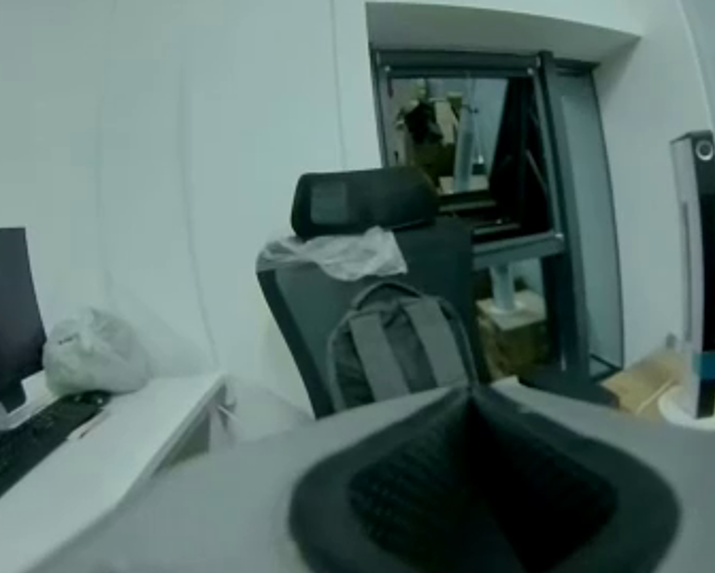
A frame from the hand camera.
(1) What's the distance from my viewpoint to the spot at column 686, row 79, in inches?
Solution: 27.8 inches
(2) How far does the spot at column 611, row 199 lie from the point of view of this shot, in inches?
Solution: 54.5 inches
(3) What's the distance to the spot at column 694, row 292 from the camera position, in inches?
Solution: 24.3 inches
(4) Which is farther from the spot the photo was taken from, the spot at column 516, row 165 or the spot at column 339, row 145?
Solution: The spot at column 516, row 165
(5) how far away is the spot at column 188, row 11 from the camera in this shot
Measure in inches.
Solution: 35.4 inches
